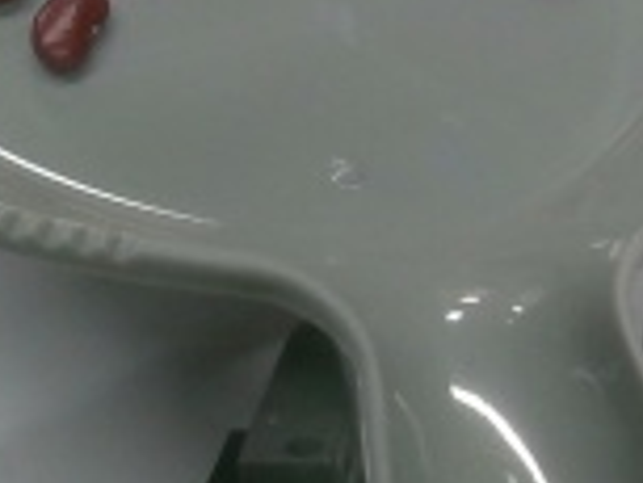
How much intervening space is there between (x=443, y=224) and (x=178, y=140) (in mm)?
33

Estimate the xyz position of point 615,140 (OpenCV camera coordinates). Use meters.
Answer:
(0.042, -0.014, 0.128)

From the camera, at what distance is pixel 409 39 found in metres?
0.132

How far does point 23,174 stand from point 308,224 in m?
0.030

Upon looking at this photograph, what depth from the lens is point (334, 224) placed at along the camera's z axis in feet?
0.348

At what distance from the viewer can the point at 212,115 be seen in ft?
0.369

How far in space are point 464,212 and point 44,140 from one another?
49 millimetres

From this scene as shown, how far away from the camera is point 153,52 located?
0.382 feet

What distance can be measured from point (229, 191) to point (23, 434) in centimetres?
4.9

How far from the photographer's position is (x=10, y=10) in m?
0.114

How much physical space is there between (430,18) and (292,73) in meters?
0.027

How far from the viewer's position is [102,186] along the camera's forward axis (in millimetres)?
102

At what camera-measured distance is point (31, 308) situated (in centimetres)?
13.8

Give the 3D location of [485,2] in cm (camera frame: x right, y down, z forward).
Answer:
(2.5, -3.6, 14.0)

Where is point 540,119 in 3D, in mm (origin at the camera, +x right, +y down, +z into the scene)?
(31, -17, 128)

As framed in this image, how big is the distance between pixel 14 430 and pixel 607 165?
8.8 cm

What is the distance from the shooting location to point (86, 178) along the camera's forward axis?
102mm

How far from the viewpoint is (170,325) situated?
5.26 inches
